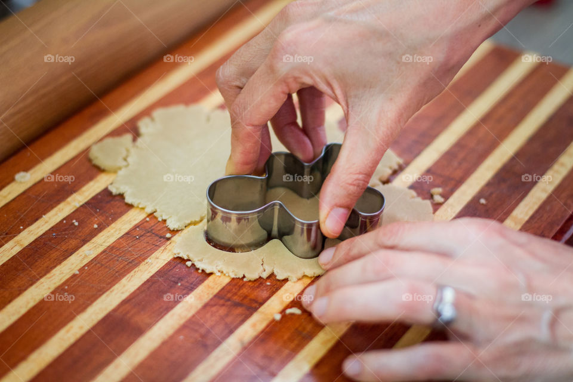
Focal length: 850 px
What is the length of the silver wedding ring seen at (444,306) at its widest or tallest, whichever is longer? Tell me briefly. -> Roughly 17 millimeters.
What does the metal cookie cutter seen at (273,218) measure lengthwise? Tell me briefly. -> Roughly 83 millimeters.
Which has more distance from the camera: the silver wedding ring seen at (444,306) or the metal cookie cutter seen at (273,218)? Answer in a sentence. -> That would be the metal cookie cutter.
